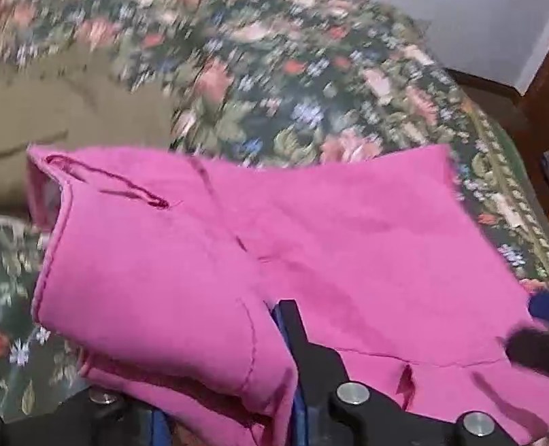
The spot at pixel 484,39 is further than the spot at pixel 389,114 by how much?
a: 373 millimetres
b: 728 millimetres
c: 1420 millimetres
c
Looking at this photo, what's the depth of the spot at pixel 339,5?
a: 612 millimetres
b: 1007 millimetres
a
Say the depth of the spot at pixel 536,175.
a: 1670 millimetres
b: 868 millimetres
a
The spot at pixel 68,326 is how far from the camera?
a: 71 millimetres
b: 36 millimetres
a
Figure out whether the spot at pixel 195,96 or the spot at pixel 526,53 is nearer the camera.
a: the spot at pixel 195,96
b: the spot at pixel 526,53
a
